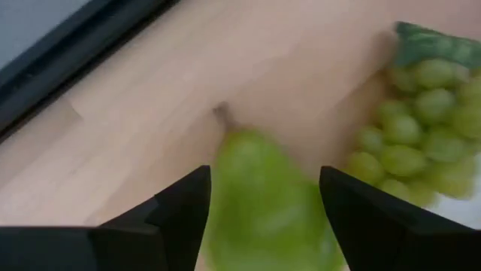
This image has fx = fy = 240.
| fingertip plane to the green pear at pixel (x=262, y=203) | 0.010 m |
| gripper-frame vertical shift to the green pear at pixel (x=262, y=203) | 0.019 m down |
